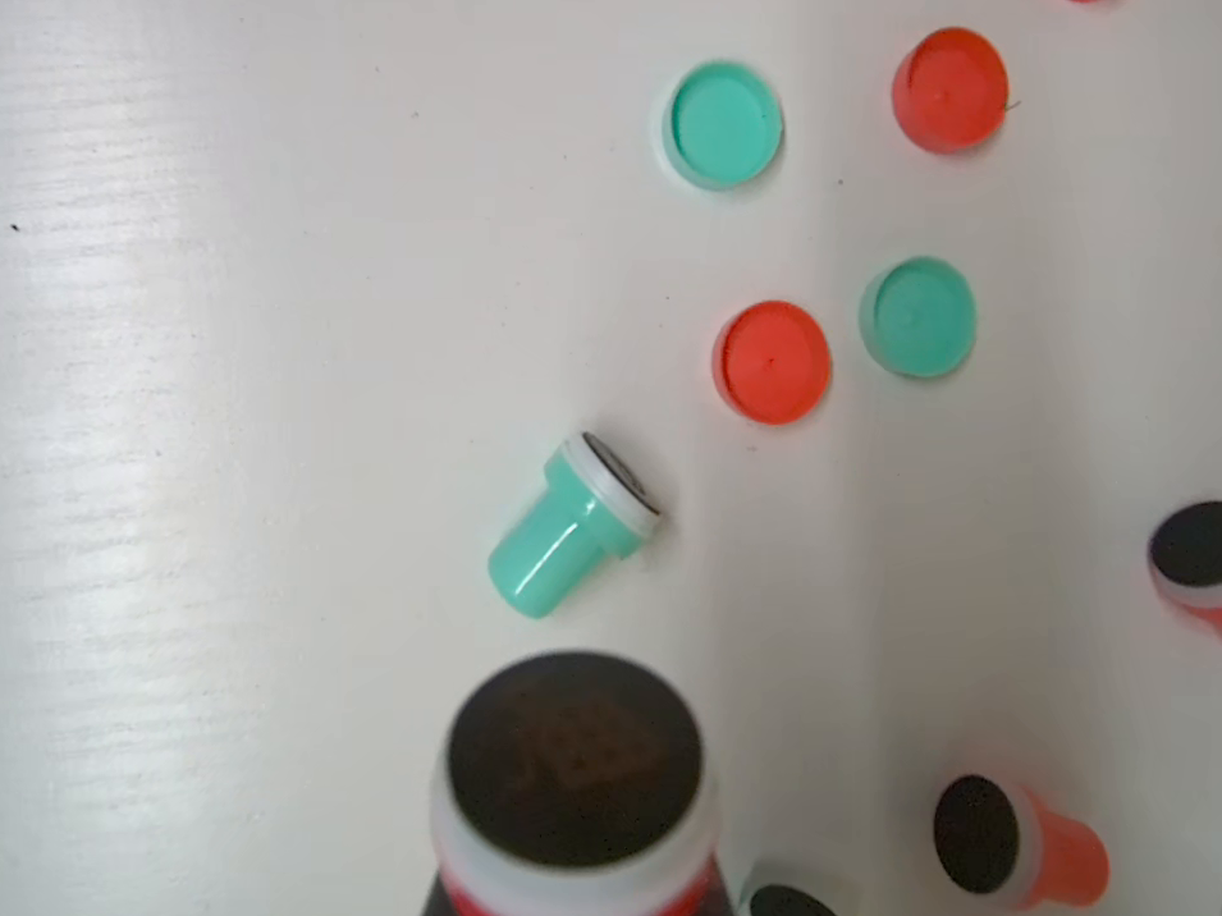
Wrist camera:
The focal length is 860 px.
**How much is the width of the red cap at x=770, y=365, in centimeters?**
2.7 cm

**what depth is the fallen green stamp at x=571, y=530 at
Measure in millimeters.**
176 mm

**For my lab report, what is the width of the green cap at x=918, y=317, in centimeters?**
2.9 cm

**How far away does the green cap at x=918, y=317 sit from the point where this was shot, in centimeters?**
20.6 cm

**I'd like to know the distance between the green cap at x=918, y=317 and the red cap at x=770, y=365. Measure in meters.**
0.038 m

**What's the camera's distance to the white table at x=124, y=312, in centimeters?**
18.2 cm

